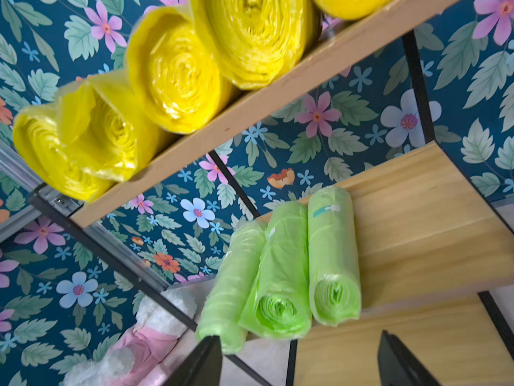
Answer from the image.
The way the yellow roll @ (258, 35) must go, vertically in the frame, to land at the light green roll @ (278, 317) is down.
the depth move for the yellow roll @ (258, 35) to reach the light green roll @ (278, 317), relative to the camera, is farther
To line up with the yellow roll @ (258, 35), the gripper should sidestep left.
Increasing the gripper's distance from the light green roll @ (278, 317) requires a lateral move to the right.
